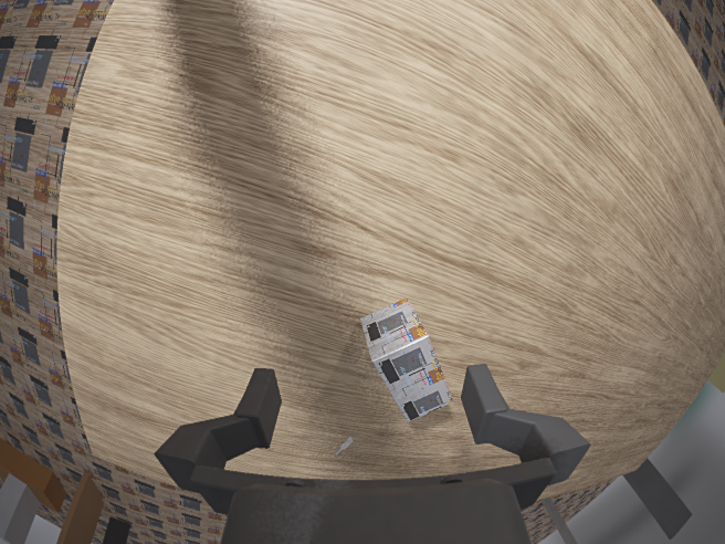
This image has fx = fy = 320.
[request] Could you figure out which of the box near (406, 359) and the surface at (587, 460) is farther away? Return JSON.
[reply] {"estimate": "surface at (587, 460)"}
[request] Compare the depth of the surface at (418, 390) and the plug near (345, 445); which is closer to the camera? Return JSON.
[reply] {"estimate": "surface at (418, 390)"}
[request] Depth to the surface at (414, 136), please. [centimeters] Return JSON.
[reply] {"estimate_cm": 24.6}
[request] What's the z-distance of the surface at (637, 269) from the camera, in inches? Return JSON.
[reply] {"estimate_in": 13.5}
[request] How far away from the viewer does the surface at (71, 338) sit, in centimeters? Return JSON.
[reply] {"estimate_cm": 26.4}
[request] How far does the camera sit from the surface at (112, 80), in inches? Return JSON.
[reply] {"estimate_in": 7.2}
